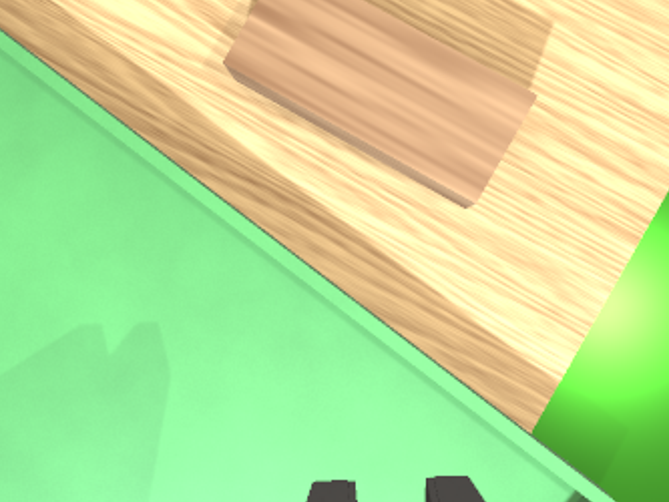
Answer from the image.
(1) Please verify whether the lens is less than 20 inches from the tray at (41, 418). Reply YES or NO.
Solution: YES
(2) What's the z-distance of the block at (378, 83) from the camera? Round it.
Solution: 10 inches
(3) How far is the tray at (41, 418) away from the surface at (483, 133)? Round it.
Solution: 7 inches
